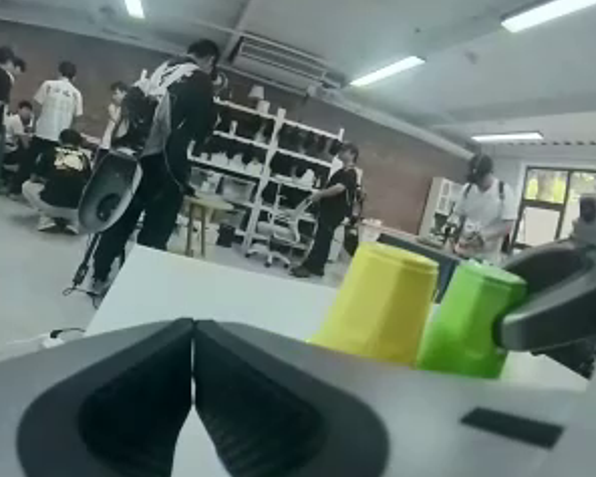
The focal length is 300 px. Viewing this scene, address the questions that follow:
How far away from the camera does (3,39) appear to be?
2.393 metres

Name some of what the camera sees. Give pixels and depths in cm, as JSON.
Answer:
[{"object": "yellow cup", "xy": [375, 304], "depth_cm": 17.6}]

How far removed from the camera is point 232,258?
3.415 m

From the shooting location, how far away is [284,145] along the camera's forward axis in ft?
13.784

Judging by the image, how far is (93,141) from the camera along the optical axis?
3.274 metres

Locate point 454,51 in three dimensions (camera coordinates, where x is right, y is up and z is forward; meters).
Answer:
(1.753, 1.806, 2.861)

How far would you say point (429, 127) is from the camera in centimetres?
498.1

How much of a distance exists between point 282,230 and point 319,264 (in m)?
0.604

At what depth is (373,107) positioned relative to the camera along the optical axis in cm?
468.6

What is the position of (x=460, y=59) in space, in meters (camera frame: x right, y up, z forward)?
(2.026, 1.930, 3.229)

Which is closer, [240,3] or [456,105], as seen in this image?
[240,3]

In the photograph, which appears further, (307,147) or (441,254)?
(307,147)

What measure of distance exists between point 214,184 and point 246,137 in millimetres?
800

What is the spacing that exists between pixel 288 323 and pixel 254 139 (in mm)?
3868

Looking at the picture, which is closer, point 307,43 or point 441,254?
point 441,254

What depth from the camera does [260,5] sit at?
2.777 m

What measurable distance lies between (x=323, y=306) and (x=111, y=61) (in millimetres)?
4571

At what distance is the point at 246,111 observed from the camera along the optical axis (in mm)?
3868
